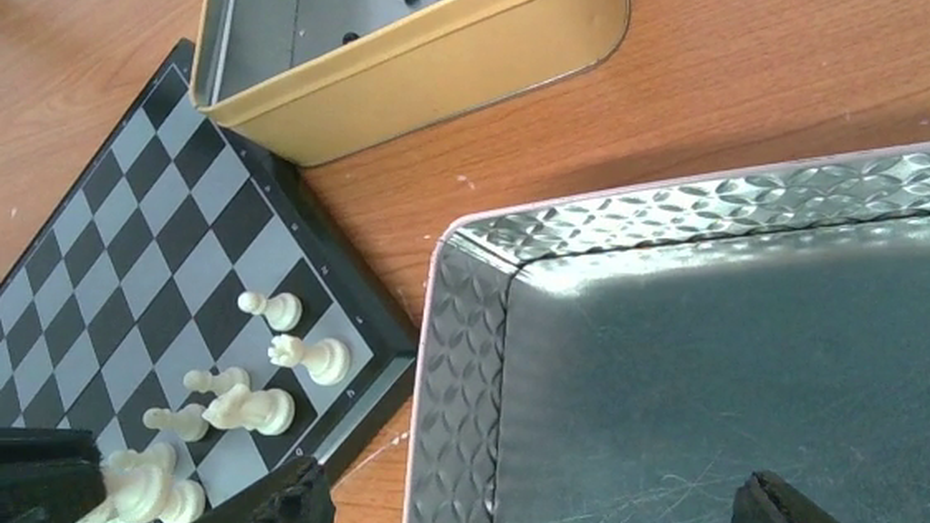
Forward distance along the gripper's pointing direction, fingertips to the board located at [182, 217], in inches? 9.1 in.
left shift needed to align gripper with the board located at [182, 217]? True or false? True.
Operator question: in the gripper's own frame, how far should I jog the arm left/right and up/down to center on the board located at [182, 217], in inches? 7.1 in to the left, 2.1 in down.
